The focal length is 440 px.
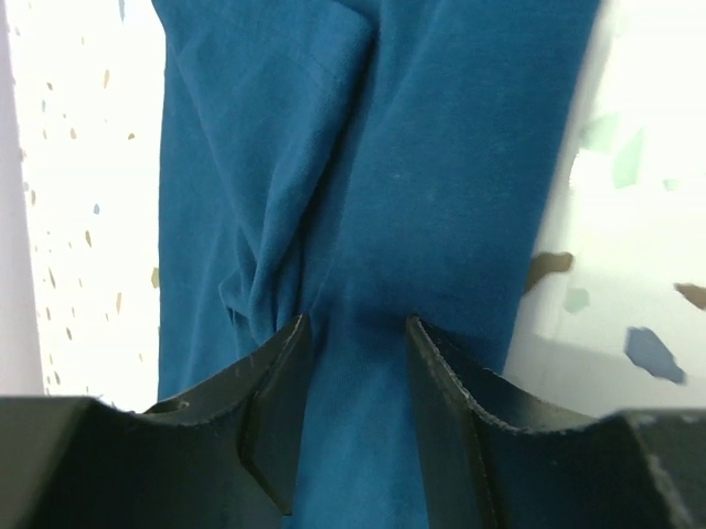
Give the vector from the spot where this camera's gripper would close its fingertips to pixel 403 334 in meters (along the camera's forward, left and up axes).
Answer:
(0.000, -0.016, -0.004)

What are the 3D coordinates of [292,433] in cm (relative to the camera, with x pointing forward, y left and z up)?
(10.6, 1.7, -4.0)

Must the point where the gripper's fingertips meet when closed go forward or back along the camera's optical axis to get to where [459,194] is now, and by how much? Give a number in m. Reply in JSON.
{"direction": "back", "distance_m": 0.022}

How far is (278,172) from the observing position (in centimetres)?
16.6

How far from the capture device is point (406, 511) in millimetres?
154

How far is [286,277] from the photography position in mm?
171

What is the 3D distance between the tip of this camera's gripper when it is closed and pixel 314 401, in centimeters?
4.7

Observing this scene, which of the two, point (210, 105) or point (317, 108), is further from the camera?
point (210, 105)

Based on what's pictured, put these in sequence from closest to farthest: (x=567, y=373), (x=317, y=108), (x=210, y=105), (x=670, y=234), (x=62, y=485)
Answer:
(x=62, y=485), (x=670, y=234), (x=567, y=373), (x=317, y=108), (x=210, y=105)

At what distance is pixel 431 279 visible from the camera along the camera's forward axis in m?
0.136

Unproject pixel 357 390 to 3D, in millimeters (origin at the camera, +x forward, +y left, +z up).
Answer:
(163, 1, -45)

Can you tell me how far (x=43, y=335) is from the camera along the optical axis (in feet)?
1.779

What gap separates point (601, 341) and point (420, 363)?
49 millimetres

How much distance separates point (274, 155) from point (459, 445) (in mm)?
136

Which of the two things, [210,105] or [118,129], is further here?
[118,129]

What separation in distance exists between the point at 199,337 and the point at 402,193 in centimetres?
14.9

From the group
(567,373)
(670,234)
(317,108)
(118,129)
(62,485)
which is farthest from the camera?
(118,129)

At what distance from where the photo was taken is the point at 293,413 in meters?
0.106

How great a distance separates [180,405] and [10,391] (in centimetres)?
68.2

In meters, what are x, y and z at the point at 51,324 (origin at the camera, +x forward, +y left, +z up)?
(0.509, 0.368, -0.063)

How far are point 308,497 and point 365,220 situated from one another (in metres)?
0.125

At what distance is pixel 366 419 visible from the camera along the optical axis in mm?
162

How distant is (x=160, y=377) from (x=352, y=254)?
0.614ft

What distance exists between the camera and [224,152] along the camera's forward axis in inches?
7.25

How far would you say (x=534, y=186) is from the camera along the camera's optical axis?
0.118 meters

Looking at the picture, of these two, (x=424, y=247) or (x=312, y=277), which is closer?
(x=424, y=247)

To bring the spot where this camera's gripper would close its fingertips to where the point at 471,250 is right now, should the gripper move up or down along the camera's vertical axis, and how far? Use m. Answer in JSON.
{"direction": "up", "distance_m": 0.024}
